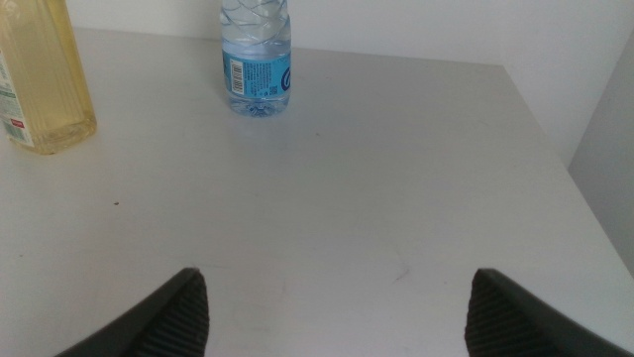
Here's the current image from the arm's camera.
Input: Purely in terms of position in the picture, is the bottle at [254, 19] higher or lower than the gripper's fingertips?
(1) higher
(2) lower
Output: (1) higher
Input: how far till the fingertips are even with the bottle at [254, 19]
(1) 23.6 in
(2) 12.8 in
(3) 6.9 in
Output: (2) 12.8 in
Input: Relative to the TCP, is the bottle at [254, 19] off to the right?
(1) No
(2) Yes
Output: (1) No
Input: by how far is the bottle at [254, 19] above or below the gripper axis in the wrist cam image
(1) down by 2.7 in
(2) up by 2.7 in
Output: (2) up by 2.7 in
